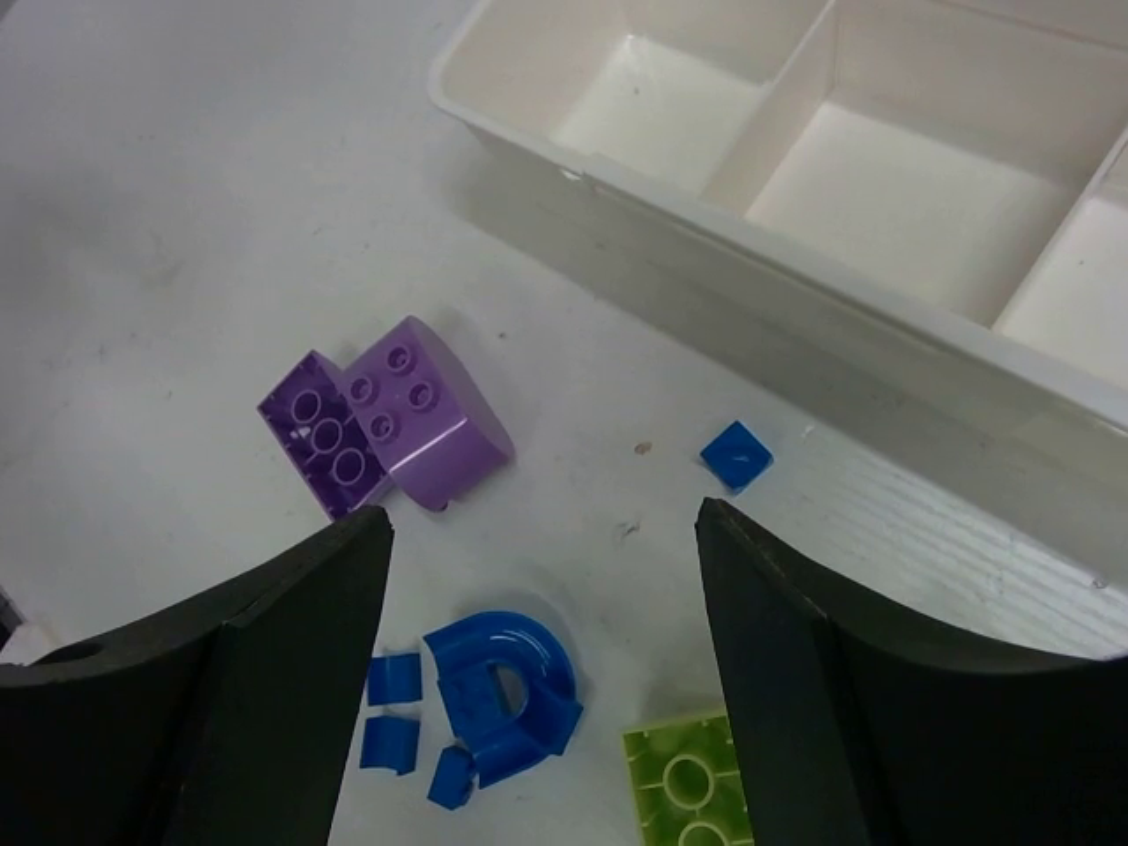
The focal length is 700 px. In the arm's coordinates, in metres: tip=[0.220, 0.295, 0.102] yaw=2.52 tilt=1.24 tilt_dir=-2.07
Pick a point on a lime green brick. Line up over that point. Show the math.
Lime green brick: at (691, 785)
Spot straight below the gripper: (636, 568)
Offset right in the picture ≈ 0.017 m
Offset up in the picture ≈ -0.059 m
Picture right, in the arm's axes = (cos(yaw), sin(yaw)) = (cos(2.52), sin(2.52)) = (-0.813, 0.582)
Picture up, in the arm's axes = (-sin(yaw), cos(yaw)) = (-0.582, -0.813)
Move = offset right × picture right + offset up × picture up = 0.017 × (-0.813, 0.582) + (-0.059) × (-0.582, -0.813) = (0.021, 0.058) m
Goal = tip + move = (0.220, 0.295) + (0.021, 0.058) = (0.241, 0.353) m
Length of the move = √(0.021² + 0.058²) = 0.062 m
Lined up to begin with (within 0.02 m)? 0.062 ≥ 0.02, so no
